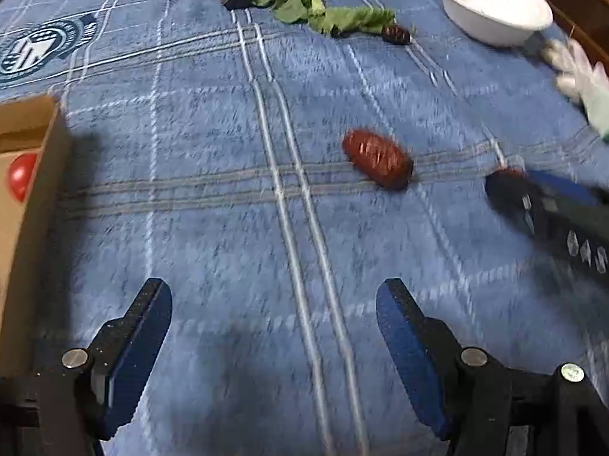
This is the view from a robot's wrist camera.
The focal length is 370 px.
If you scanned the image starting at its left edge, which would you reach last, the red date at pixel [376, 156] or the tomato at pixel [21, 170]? the red date
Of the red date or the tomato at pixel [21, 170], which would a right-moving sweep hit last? the red date
